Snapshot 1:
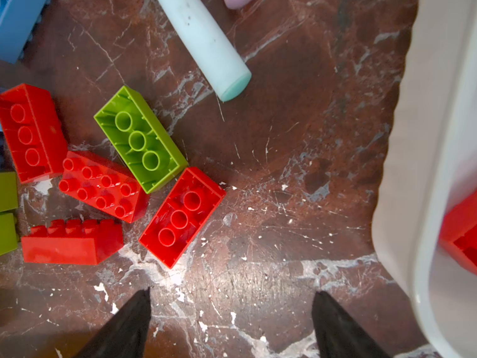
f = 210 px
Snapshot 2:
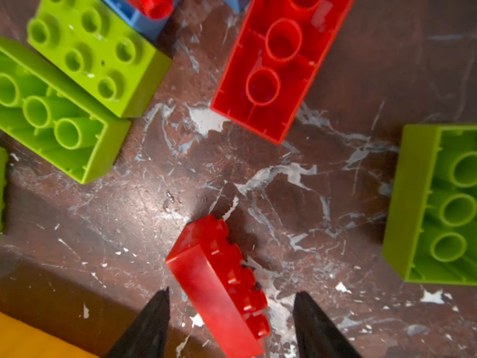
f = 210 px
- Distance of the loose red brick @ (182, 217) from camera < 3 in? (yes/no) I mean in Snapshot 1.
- No
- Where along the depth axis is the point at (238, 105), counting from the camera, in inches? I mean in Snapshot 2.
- 3.5 in, roughly.
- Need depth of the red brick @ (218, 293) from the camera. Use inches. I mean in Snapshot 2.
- The camera is 3.9 in from the red brick @ (218, 293).
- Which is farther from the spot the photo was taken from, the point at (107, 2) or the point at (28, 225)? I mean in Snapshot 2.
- The farther one is the point at (28, 225).
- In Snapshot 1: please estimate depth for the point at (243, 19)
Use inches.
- Estimated at 5.9 in.
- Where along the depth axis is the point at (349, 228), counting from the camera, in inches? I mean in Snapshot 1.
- Approximately 6.2 in.
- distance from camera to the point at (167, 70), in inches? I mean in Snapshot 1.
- 6.3 in, roughly.
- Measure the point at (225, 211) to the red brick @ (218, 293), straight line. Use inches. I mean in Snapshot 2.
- Roughly 1.5 in.
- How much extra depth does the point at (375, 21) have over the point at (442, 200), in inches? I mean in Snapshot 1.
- About 2.1 in.
